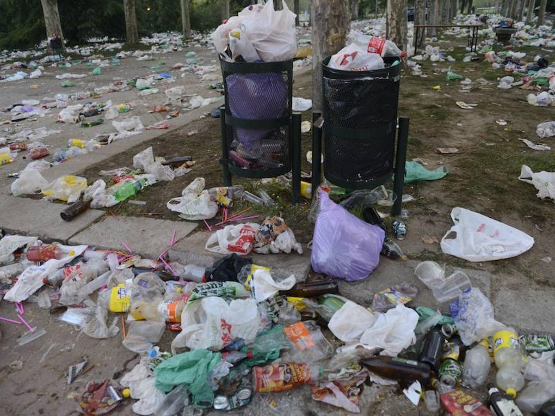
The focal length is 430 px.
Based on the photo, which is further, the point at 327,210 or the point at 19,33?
the point at 19,33

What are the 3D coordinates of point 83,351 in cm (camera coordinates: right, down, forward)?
(-105, 78, 233)

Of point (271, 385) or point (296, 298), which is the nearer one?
point (271, 385)

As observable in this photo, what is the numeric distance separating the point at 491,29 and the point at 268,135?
18869 mm

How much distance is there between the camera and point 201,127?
591 cm

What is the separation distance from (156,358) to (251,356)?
0.49 meters

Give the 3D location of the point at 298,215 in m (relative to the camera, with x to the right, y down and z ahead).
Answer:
(0.17, 0.06, 3.37)

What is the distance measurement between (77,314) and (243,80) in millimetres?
1908

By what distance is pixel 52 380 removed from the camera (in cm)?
216

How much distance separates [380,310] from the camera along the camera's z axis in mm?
2389

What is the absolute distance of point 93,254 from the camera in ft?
10.2

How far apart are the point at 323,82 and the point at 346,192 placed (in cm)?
99

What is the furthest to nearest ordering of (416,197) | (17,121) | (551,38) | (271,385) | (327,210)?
(551,38)
(17,121)
(416,197)
(327,210)
(271,385)

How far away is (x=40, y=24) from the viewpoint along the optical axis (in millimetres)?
18437

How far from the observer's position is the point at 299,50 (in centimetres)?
1143

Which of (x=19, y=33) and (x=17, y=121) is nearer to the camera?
(x=17, y=121)

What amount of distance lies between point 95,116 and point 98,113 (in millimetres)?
169

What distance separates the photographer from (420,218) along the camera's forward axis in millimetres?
3279

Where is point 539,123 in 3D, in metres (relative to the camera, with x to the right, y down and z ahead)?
(3.31, -1.07, 5.41)

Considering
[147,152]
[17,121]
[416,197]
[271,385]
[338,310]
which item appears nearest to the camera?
[271,385]

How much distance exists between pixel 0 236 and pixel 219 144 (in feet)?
8.20

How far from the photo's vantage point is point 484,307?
7.31 feet

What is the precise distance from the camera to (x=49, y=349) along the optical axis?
2.37 metres
